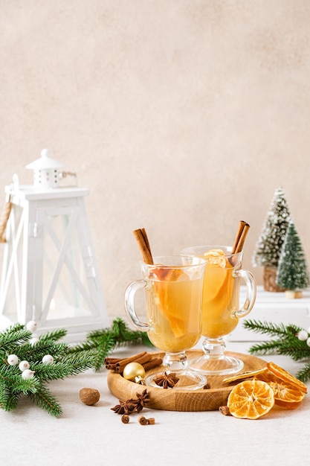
Question: quick q: the glass mug with handle near <171, 312> under 0.47 metres from the cam? Yes or no?
Answer: no

Question: Quick one: depth of the star anise near <132, 403>? Measure in meters.
Answer: about 1.08 metres

Question: closer to camera: the white lantern near <45, 171> or the orange slice garnish near <167, 299>?
Answer: the orange slice garnish

Question: Which one's further back, point <251, 144> or the round wood tray near <179, 394>?
Answer: point <251, 144>

Question: Point <9, 24> and the dried orange slice near <282, 391>: which is further from the camera?
Answer: point <9, 24>

